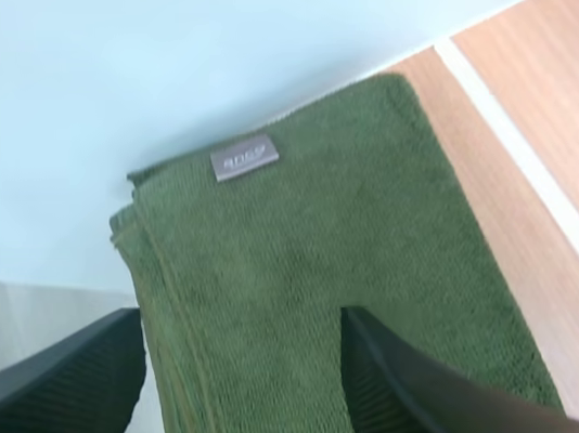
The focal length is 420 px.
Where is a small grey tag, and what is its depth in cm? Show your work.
Pixel: (253, 153)
Edges: (213, 169), (274, 145)
Apparent size = √((274 - 213)² + (169 - 145)²) = 66 px
Actual size ≈ 3.3 cm
Depth = focal length × actual size / apparent size = 420 × 3.3 / 66 = 21.0 cm
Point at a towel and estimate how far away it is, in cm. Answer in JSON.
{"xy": [246, 264], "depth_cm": 19.9}
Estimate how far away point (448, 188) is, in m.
0.202
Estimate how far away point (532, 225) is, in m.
0.225
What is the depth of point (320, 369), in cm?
18.8
